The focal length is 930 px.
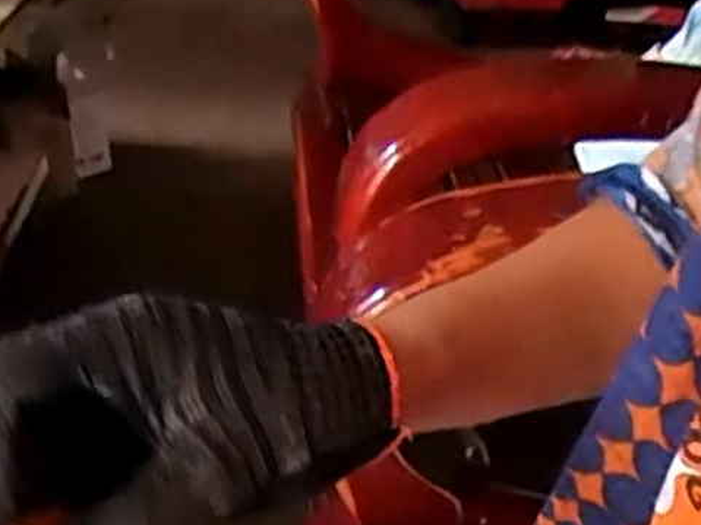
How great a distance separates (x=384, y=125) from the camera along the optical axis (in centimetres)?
64.9

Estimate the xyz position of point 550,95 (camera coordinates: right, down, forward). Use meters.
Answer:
(0.131, -0.108, 0.612)

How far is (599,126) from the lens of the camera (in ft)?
2.04

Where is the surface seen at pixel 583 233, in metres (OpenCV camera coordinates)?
(0.096, -0.012, 0.384)

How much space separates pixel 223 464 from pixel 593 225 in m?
0.20

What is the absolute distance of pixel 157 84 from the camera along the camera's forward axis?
205.7 centimetres

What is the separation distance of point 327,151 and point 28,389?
96.6 centimetres

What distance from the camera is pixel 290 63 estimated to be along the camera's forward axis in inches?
90.90

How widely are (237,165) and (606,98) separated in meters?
1.29

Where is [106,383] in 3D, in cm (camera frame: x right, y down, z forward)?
(-7.0, 3.5, 26.7)

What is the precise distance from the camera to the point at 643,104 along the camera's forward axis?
0.62 metres

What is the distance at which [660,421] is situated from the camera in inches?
12.03

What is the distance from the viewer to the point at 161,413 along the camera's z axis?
27.3 cm

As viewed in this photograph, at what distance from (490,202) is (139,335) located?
11.44 inches

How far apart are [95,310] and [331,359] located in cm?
7.4

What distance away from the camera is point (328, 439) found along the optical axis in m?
0.28

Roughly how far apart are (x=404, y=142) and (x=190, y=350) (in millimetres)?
374

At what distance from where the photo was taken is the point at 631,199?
38.4 centimetres
